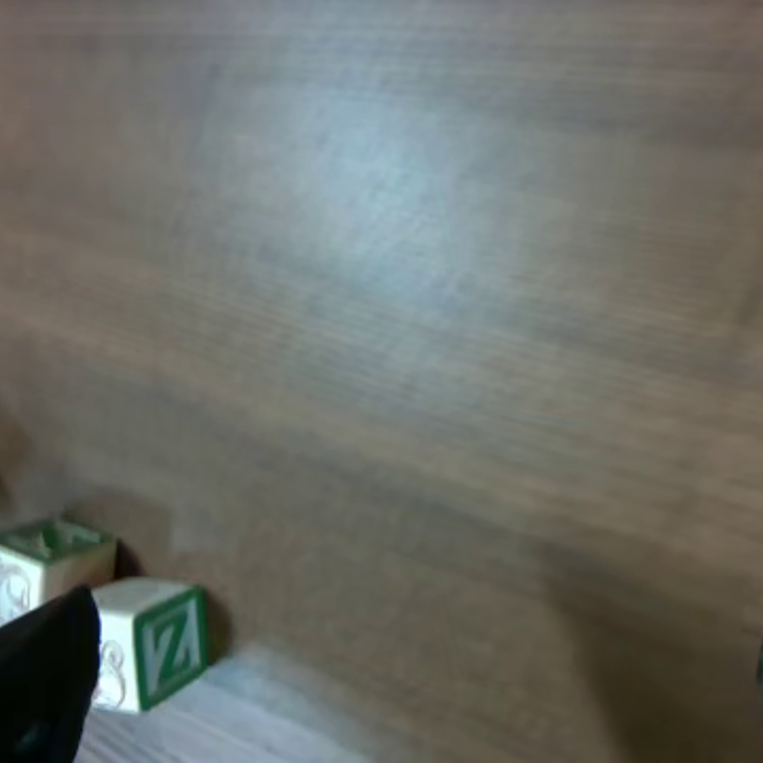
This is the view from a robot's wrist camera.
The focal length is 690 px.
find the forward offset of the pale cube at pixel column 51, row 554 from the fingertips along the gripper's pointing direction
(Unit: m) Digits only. 0.103
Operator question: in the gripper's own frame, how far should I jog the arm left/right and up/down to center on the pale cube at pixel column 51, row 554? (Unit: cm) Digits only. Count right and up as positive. (-12.1, -7.0)
